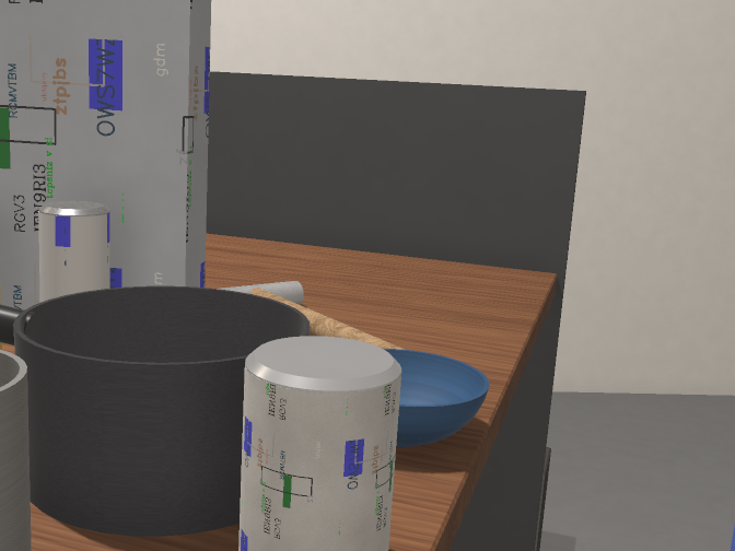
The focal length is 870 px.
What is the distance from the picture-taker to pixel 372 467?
39.4 centimetres

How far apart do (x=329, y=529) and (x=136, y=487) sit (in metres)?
0.115

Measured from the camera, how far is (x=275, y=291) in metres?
0.911

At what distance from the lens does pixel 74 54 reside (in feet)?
2.262

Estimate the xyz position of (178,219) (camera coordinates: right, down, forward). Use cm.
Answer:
(-15.4, -4.6, 70.8)

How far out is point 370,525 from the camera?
15.80 inches

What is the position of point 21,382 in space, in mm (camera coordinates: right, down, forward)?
(-141, 43, 350)

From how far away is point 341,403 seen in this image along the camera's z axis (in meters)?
0.379

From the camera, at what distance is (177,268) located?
2.352 ft

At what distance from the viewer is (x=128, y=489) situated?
0.443 meters

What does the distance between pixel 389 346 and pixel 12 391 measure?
418 millimetres

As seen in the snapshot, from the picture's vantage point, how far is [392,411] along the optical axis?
400 mm

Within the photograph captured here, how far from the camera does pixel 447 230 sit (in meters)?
1.236

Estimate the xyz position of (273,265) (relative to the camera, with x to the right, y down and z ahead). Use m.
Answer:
(-0.123, -0.014, 1.144)
